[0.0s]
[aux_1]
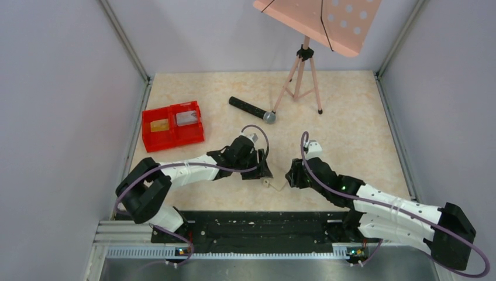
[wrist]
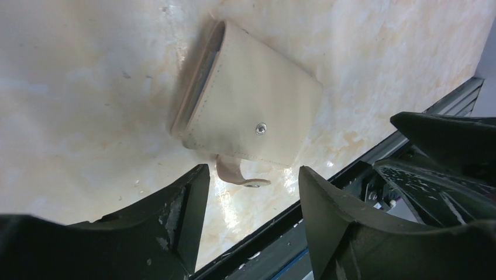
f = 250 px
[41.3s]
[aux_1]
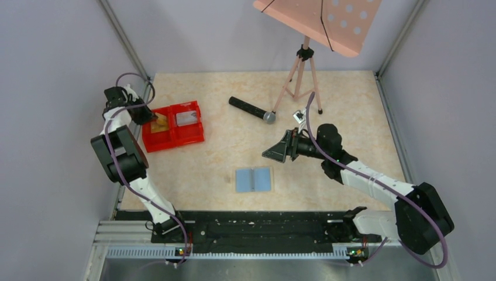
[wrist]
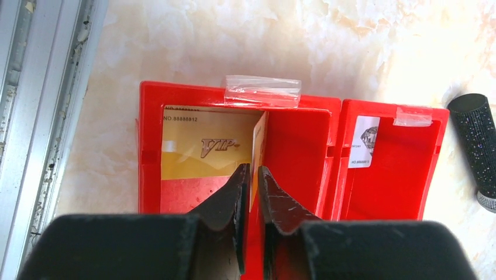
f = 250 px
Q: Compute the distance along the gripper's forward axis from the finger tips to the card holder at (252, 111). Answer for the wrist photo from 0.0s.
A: 0.039 meters
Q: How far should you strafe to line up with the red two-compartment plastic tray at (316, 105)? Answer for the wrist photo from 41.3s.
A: 0.039 meters to the right
